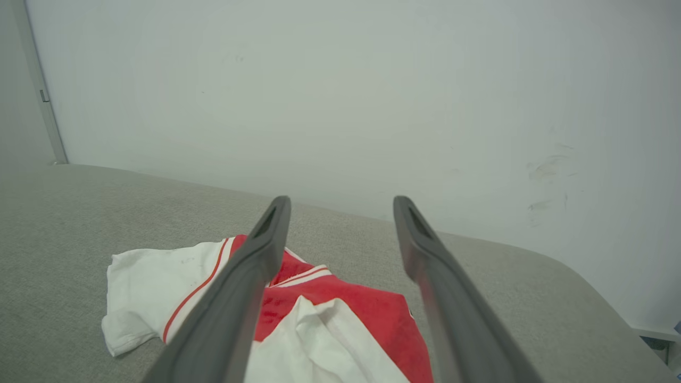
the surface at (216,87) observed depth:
24.9 inches
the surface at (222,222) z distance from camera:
15.3 inches
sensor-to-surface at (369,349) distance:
7.0 inches
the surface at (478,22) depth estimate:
19.4 inches
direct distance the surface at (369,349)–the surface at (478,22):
23.2 inches
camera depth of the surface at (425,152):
23.7 inches
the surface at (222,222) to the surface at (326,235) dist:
6.2 inches
